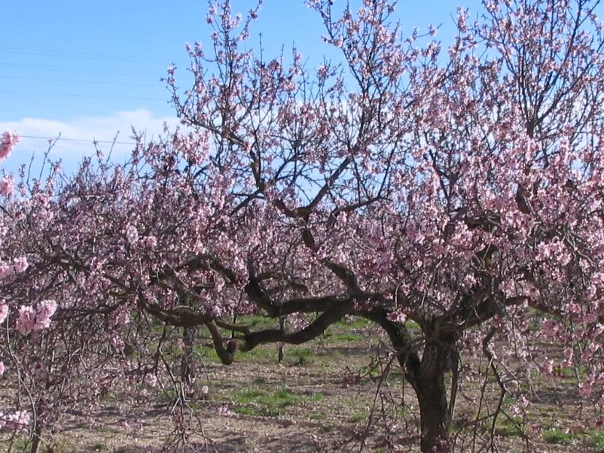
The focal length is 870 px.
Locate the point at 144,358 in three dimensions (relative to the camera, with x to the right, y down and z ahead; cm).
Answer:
(-140, 118, 770)

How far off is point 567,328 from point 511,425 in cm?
580

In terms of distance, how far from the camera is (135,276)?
668 cm

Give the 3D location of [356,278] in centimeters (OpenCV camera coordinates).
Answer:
(44, 41, 689)

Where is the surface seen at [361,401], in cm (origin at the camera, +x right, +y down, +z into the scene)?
(102, 302, 1478)

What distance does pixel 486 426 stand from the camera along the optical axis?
624 centimetres

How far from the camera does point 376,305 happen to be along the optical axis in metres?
6.43

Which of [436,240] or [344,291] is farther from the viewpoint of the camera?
[344,291]

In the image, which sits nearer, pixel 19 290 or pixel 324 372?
pixel 19 290

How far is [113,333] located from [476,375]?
10.2 ft

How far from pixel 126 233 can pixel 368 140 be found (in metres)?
2.09

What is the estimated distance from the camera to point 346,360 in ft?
65.1

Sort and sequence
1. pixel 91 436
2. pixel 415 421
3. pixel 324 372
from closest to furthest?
pixel 415 421
pixel 91 436
pixel 324 372

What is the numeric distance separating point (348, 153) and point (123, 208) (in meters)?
2.21

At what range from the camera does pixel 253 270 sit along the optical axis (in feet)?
24.0

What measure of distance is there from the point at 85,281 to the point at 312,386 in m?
9.81

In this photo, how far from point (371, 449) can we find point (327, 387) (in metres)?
5.51

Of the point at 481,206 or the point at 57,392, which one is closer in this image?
the point at 481,206

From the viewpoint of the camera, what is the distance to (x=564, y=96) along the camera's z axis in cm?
692

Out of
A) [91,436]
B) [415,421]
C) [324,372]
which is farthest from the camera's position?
[324,372]

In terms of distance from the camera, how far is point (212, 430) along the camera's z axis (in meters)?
12.6

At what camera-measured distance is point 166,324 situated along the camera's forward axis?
705 centimetres

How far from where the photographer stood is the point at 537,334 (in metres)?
6.93
